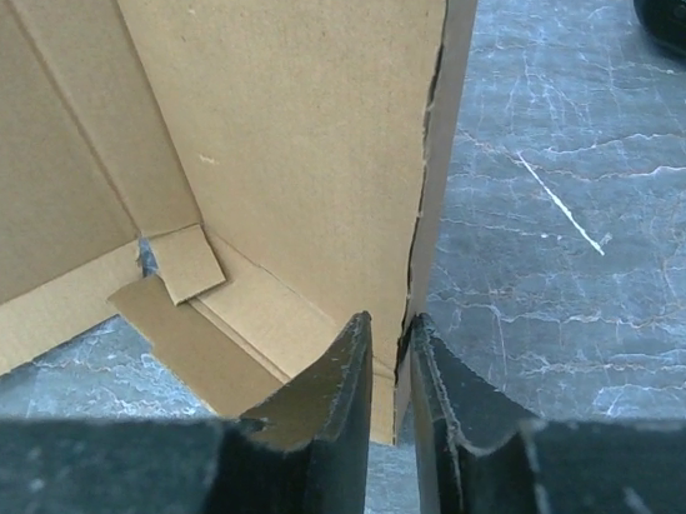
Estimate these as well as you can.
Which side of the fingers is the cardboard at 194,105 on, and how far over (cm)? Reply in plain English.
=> Around 6.8 cm left.
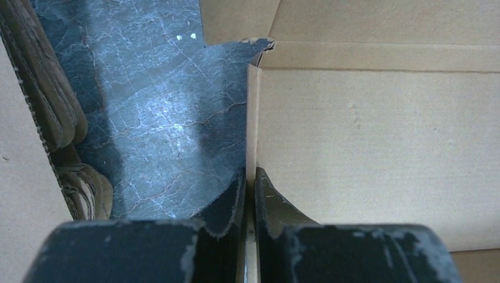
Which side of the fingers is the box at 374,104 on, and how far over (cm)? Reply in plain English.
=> Around 7.3 cm right.
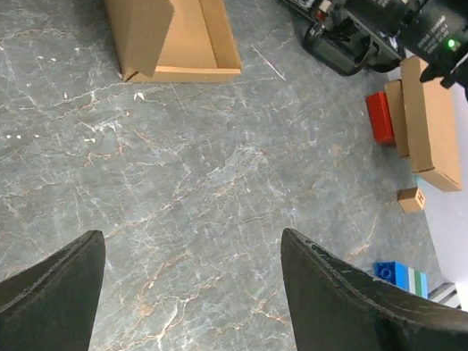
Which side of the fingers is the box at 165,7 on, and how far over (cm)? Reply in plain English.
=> Around 1.9 cm left.
